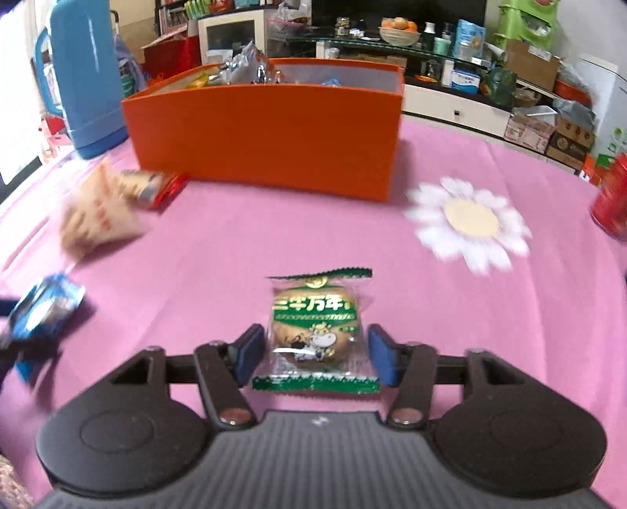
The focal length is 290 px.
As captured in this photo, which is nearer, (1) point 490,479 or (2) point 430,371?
(1) point 490,479

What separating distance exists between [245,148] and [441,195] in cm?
19.2

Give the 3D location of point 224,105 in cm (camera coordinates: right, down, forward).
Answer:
(-8.2, -12.9, 20.9)

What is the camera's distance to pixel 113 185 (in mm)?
210

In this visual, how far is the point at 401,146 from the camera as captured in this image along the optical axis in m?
0.34

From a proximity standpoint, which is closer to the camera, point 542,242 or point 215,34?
point 542,242

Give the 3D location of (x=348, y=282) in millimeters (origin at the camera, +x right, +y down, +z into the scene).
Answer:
(12, 10, 143)

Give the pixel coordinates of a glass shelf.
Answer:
(391, 48)

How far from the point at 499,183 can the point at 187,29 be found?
6.384 feet

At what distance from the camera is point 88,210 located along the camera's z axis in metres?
0.19

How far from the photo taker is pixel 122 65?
947 mm

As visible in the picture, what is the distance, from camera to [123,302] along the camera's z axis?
6.87 inches

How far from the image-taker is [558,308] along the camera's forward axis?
0.17 m

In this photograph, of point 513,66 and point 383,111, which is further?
point 513,66

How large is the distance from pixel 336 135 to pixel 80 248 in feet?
0.78

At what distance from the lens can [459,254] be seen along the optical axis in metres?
0.21

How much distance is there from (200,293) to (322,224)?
0.11m

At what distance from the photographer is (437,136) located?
380 mm
